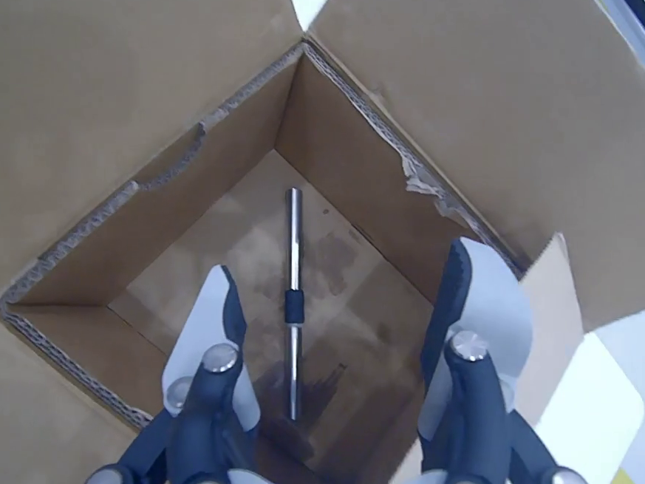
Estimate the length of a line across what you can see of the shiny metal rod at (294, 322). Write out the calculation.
Real span: about 22.2 cm
Endpoints: (294, 188), (294, 420)
Apparent span = 420 - 188 = 232 px
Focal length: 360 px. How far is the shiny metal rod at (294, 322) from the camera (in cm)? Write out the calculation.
Distance = focal length * real span / apparent span = 360 * 22.2 / 232 = 34.4 cm
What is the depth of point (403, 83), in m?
0.23
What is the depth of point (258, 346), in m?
0.34
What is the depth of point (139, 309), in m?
0.31
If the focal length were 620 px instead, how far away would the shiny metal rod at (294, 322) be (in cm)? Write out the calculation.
Distance = focal length * real span / apparent span = 620 * 22.2 / 232 = 59.3 cm
